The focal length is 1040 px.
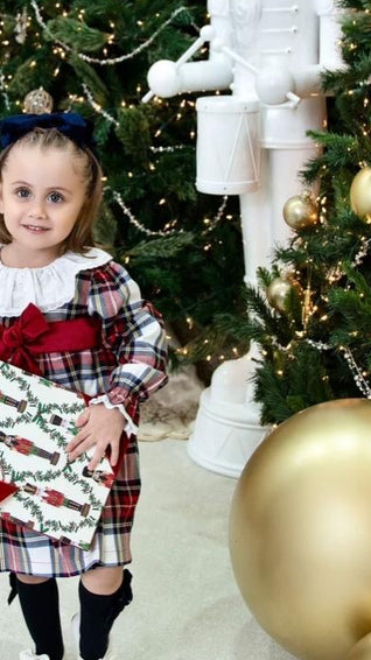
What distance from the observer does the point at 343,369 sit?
7.68 ft

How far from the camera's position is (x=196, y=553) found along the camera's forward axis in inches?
100

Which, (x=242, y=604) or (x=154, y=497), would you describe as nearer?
(x=242, y=604)

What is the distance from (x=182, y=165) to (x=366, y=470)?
1.47 meters

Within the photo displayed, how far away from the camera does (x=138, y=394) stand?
5.81 ft

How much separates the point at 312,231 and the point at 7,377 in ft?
3.19

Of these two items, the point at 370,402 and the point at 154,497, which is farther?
the point at 154,497

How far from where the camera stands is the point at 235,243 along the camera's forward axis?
3.20m

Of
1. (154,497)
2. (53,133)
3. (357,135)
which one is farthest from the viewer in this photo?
(154,497)

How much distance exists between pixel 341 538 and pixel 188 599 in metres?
0.60

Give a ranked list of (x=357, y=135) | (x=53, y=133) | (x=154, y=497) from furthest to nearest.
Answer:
(x=154, y=497) > (x=357, y=135) > (x=53, y=133)

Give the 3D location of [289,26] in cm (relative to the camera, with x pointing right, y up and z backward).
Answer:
(27, 79, -266)

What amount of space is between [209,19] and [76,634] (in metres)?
1.91

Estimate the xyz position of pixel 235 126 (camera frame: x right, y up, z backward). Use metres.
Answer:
(0.12, 0.51, -2.58)

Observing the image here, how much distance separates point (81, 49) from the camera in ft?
9.96

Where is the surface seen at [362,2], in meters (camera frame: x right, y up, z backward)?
(0.37, 0.68, -2.15)

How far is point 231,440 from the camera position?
2.93 metres

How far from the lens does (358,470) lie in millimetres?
1890

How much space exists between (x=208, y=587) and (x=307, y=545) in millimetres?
579

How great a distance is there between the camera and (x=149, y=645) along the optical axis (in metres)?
2.19

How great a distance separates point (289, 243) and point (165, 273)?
689mm

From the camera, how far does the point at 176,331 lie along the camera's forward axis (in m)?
3.50

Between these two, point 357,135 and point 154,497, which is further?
point 154,497
